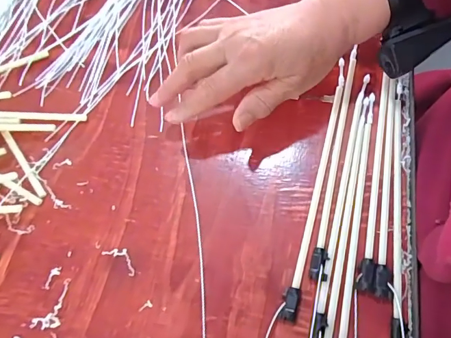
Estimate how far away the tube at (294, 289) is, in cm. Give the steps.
Endpoints: (341, 59), (286, 321)
Actual span ≈ 22.4 cm
Span in pixels = sqrt((341 - 286)^2 + (321 - 59)^2) = 268 px
Focal length ≈ 400 px
Depth = focal length * actual span / span in pixels = 400 * 22.4 / 268 = 33.4 cm
